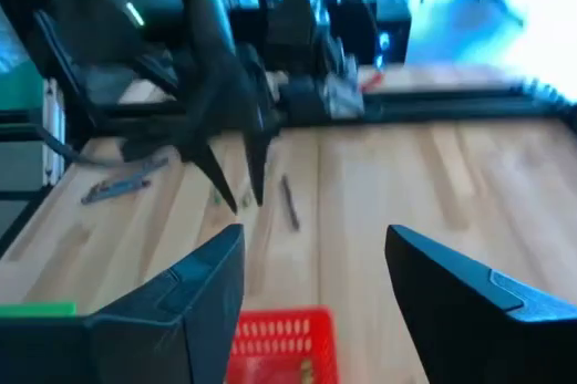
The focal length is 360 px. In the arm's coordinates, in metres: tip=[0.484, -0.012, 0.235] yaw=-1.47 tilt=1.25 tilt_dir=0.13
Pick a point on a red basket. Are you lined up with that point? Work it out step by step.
Red basket: pixel (284, 339)
Going straight down, the gripper lands: below the image
Gap right in the image ≈ -0.034 m
Gap up in the image ≈ 0.076 m
Image right, in the arm's axes = (cos(yaw), sin(yaw)) = (cos(-1.47), sin(-1.47)) = (0.101, -0.995)
Image up, in the arm's axes = (-sin(yaw), cos(yaw)) = (0.995, 0.101)
Move = gap right × image right + gap up × image up = -0.034 × (0.101, -0.995) + 0.076 × (0.995, 0.101) = (0.072, 0.042) m
New position = tip + move = (0.484, -0.012) + (0.072, 0.042) = (0.556, 0.030) m
Length of the move = √(0.072² + 0.042²) = 0.083 m
Lined up (within 0.02 m)? 0.083 ≥ 0.02, so no
